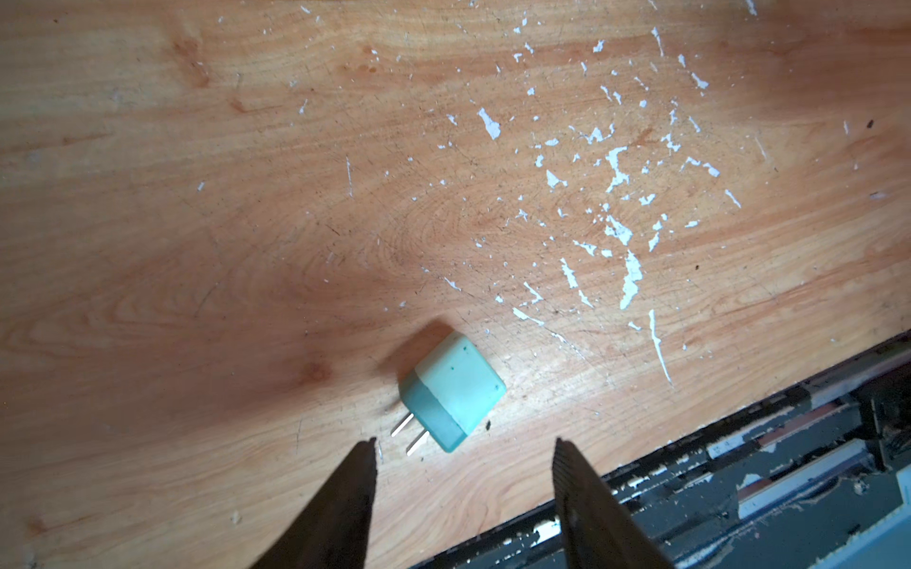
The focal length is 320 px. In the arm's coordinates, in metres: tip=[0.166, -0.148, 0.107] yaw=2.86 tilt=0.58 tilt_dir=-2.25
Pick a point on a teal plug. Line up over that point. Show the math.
Teal plug: at (453, 388)
Going straight down, the gripper lands at: (428, 389)
Error right in the picture ≈ 0.014 m
Error up in the picture ≈ 0.000 m
Picture right, in the arm's axes = (cos(yaw), sin(yaw)) = (cos(2.86), sin(2.86)) = (-0.961, 0.278)
Picture up, in the arm's axes = (-sin(yaw), cos(yaw)) = (-0.278, -0.961)
Move = error right * picture right + error up * picture up = 0.014 * (-0.961, 0.278) + 0.000 * (-0.278, -0.961) = (-0.013, 0.004) m
New position = tip + move = (0.166, -0.148) + (-0.013, 0.004) = (0.153, -0.144) m
Distance to move = sqrt((-0.013)^2 + 0.004^2) = 0.014 m
Lined up before the move (within 0.02 m)? 0.014 < 0.02, so yes
